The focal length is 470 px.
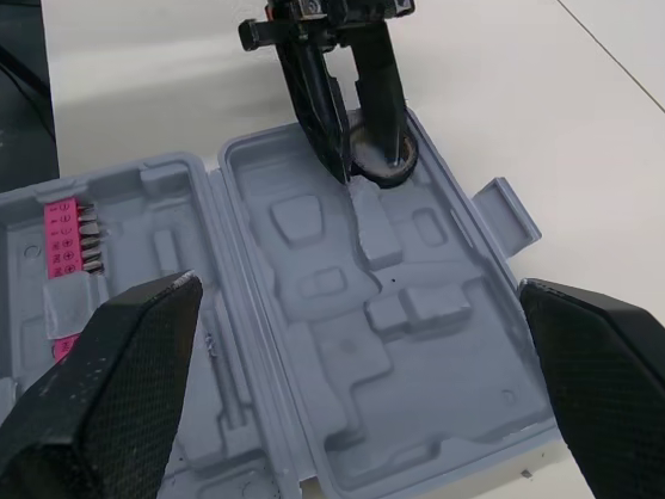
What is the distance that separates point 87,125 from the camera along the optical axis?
293 mm

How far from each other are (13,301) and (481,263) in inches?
9.15

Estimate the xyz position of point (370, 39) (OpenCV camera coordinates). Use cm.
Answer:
(2.0, -10.9, 24.4)

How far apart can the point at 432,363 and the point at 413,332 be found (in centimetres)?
1.7

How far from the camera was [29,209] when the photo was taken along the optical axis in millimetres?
245

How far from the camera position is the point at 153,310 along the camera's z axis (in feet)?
0.25

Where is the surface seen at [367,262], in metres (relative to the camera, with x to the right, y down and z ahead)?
(0.017, 0.006, 0.237)

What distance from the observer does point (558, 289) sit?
3.50 inches

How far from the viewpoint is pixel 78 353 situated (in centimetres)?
6.4

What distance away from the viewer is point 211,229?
238 millimetres

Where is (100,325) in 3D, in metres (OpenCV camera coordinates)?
(-0.035, 0.011, 0.069)

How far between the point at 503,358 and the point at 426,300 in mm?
44

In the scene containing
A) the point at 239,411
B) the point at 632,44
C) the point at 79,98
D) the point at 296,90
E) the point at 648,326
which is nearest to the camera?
the point at 648,326

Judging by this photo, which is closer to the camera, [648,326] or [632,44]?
[648,326]

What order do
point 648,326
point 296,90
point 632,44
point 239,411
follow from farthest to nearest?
1. point 632,44
2. point 296,90
3. point 239,411
4. point 648,326

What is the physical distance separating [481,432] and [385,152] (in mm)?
153

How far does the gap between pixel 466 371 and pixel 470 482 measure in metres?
0.05

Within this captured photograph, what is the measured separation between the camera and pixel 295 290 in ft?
0.76

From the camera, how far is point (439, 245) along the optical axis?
24.5 cm

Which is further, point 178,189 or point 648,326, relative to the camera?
point 178,189

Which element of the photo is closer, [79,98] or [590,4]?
[79,98]

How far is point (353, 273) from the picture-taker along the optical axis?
9.35 inches

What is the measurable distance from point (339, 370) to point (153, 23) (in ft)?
0.95
